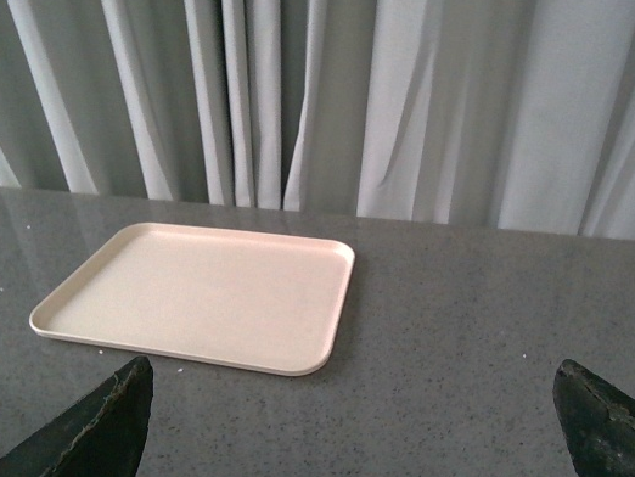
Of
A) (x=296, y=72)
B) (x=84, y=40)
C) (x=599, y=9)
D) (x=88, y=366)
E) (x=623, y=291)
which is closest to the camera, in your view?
(x=88, y=366)

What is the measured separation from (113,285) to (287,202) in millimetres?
265

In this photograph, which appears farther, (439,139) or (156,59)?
(156,59)

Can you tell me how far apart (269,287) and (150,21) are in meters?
0.375

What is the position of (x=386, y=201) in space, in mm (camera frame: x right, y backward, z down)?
(92, -654, -49)

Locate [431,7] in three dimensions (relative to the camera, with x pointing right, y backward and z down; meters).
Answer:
(0.114, -0.496, -0.231)

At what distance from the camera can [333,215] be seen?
2.241 ft

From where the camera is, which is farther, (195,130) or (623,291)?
(195,130)

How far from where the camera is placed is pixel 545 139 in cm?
56.4

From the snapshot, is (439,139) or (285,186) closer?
(439,139)

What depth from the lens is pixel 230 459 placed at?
1.130ft

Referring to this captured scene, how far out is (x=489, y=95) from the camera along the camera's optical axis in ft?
1.887

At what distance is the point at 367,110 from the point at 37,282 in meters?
0.433

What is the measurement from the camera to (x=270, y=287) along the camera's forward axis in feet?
1.739

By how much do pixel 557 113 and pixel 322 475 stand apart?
0.456 meters

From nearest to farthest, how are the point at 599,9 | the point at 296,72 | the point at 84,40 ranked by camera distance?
the point at 599,9, the point at 296,72, the point at 84,40

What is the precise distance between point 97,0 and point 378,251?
1.559ft

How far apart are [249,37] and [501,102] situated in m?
0.309

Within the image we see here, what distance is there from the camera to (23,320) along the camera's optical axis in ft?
1.583

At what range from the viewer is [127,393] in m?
0.084

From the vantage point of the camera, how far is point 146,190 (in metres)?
0.756

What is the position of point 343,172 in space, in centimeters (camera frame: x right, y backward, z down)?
(3.6, -67.6, -9.1)

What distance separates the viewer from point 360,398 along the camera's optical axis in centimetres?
39.4
